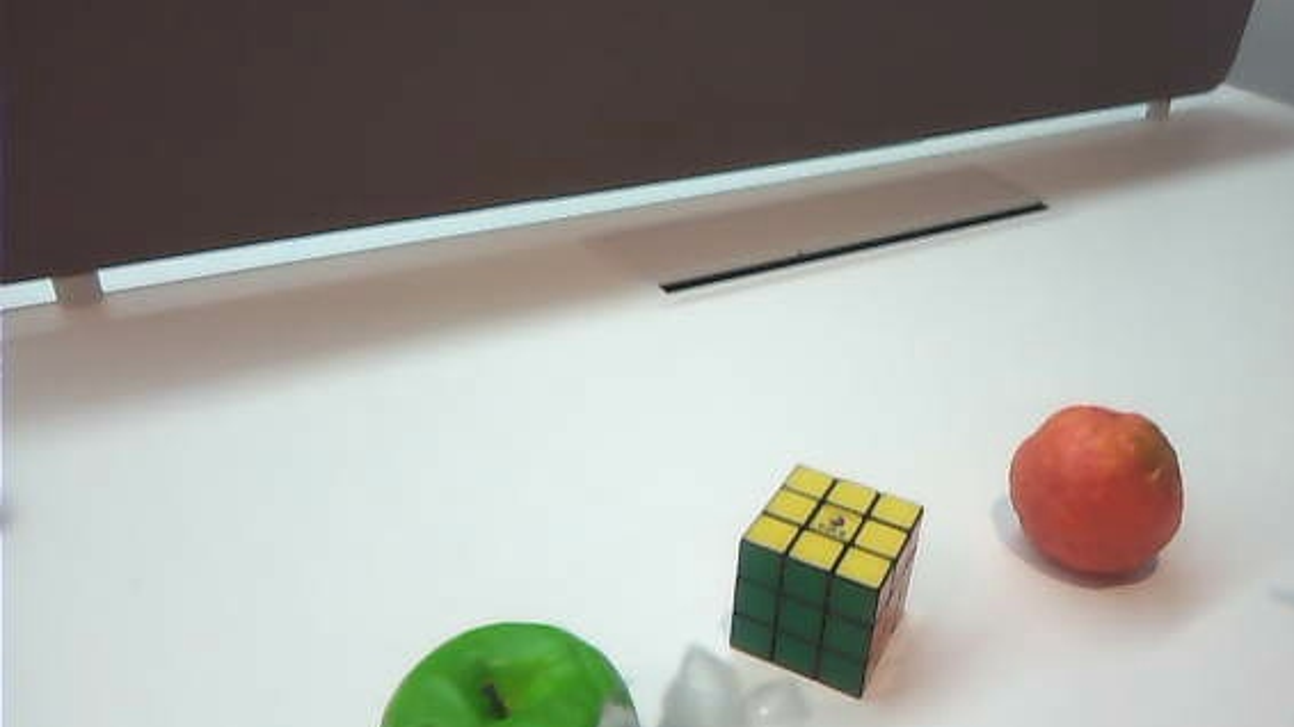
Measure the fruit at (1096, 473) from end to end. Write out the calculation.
True size: about 7.4 cm
Edges: (1096, 405), (1096, 572)
Size in pixels = 572 - 405 = 167 px
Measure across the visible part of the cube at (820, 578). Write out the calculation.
True size: about 7.7 cm
Edges: (789, 668), (854, 483)
Size in pixels = sqrt((854 - 789)^2 + (668 - 483)^2) = 196 px
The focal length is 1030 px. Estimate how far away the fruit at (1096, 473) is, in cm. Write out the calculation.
Distance = focal length * true size / size in pixels = 1030 * 7.4 / 167 = 45.6 cm
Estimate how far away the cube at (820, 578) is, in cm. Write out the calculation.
Distance = focal length * true size / size in pixels = 1030 * 7.7 / 196 = 40.5 cm
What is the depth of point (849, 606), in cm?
38.3
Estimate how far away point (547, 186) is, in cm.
73.4
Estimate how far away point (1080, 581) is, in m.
0.471
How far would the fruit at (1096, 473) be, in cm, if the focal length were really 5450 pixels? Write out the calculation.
Distance = focal length * true size / size in pixels = 5450 * 7.4 / 167 = 241.5 cm
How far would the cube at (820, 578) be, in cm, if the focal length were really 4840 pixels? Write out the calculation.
Distance = focal length * true size / size in pixels = 4840 * 7.7 / 196 = 190.1 cm
